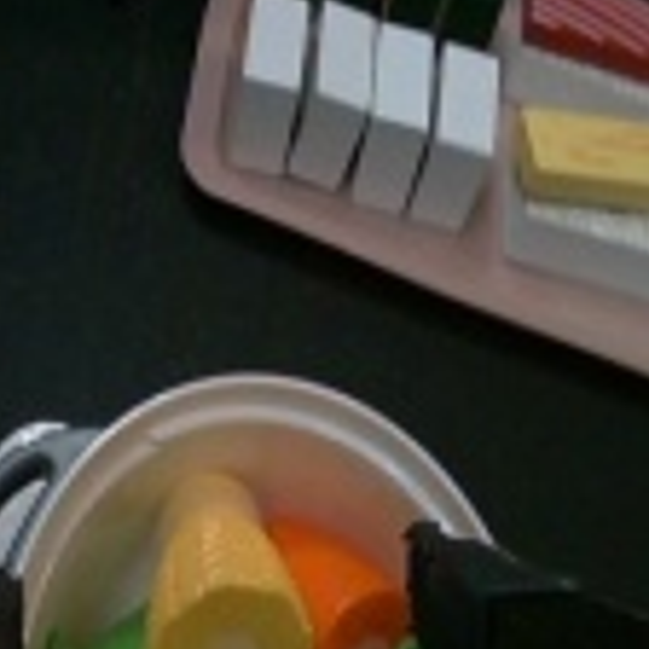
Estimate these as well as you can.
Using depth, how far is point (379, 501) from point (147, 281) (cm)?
approx. 13.7 centimeters
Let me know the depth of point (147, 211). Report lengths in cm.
approx. 34.3 centimeters
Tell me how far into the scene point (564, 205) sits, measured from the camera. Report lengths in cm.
approx. 36.9 centimeters
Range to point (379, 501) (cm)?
approx. 22.6 centimeters
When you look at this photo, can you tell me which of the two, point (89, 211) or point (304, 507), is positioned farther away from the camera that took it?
point (89, 211)
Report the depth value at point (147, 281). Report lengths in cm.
approx. 32.9 centimeters
